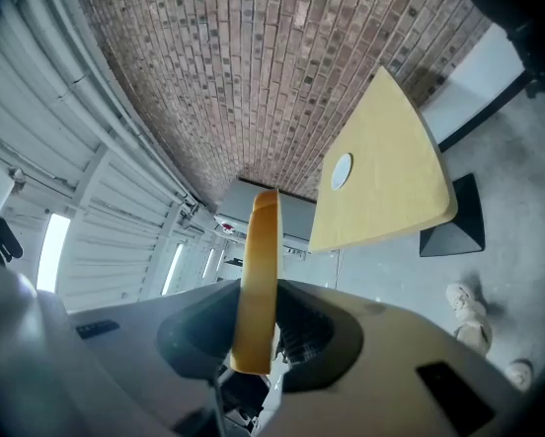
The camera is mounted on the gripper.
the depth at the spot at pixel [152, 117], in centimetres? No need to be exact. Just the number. 108
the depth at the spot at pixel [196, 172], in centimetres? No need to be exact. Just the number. 215
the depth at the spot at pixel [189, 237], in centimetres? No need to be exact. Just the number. 430
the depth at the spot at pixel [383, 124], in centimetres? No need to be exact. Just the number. 35
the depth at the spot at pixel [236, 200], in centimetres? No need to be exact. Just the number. 184
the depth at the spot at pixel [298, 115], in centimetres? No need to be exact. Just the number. 87
